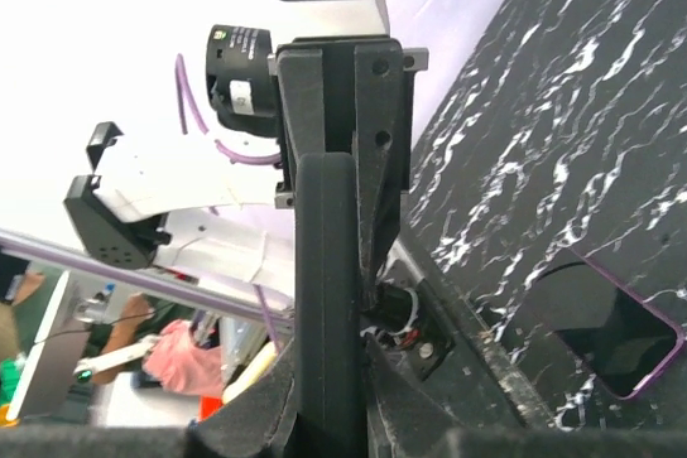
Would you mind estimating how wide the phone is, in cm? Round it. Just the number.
7
